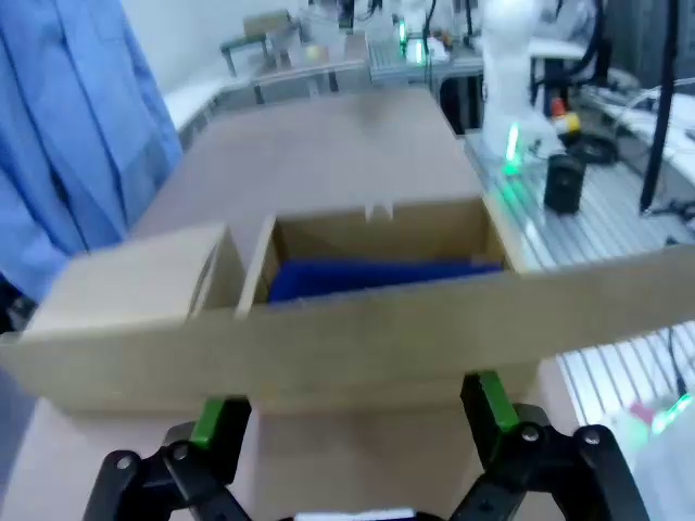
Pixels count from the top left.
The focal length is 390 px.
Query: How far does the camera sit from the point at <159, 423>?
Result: I'd say 32.9 cm.
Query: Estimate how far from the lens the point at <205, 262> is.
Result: 35.5 cm from the camera.
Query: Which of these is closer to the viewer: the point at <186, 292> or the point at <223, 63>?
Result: The point at <186, 292>.
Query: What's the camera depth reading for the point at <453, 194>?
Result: That's 54.4 cm.
